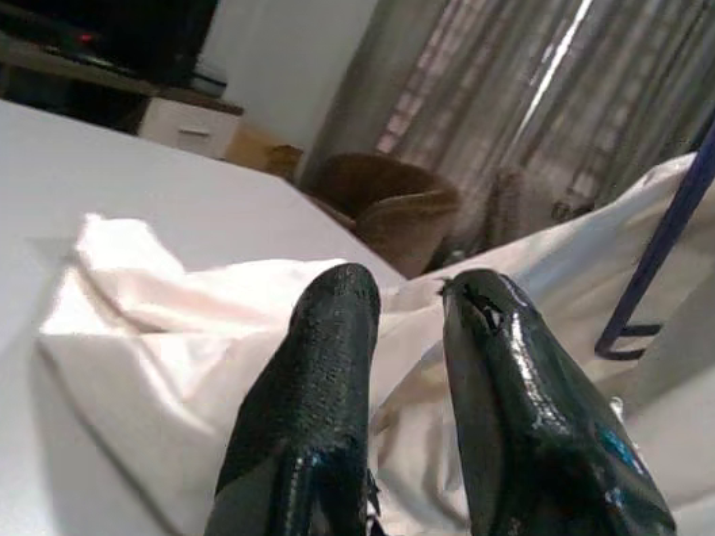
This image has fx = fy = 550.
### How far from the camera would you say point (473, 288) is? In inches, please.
3.3 inches.

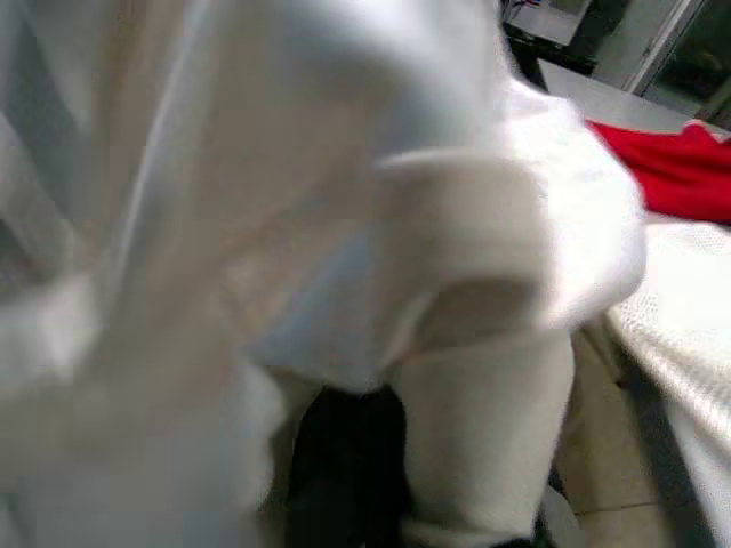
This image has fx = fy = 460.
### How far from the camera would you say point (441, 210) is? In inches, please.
2.5 inches.

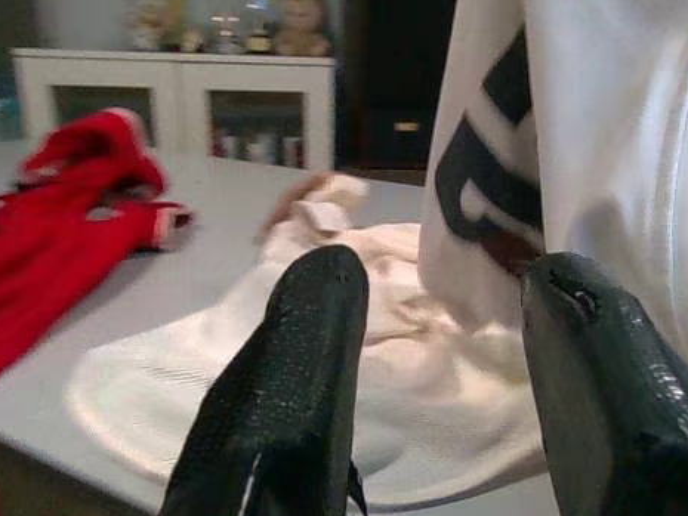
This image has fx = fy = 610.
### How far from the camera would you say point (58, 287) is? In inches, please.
19.9 inches.

